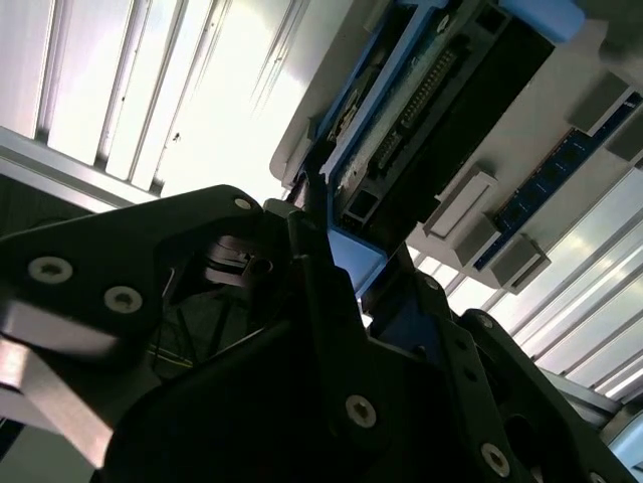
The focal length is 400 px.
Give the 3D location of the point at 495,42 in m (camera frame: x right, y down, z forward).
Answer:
(0.039, -0.044, 0.088)

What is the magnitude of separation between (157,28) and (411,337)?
228 millimetres

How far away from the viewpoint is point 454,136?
0.324 ft

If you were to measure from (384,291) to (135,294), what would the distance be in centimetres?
8.3

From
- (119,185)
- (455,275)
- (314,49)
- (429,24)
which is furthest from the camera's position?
(455,275)

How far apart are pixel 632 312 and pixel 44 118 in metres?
0.47

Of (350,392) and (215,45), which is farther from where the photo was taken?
(215,45)

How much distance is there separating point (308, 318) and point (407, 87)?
6.6 cm

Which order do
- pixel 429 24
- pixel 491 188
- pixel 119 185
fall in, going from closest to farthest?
1. pixel 429 24
2. pixel 491 188
3. pixel 119 185

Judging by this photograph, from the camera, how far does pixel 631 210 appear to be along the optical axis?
0.938 ft

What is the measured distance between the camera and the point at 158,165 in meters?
0.28

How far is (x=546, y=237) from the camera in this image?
0.29 m

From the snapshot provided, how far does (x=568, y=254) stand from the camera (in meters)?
0.31

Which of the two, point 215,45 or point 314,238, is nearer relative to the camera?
point 314,238

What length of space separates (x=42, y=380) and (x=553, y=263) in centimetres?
33.8

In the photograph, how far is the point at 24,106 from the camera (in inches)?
10.02

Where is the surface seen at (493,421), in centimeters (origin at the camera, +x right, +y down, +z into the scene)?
(3.3, 3.4, 7.5)

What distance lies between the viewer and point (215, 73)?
0.24m

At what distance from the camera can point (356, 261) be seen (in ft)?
0.39

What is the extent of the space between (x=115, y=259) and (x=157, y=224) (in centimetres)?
1.5

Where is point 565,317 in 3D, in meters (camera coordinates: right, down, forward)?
(0.211, 0.067, 0.340)

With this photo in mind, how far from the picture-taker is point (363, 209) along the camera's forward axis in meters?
0.11

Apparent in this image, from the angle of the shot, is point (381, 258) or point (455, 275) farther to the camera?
point (455, 275)
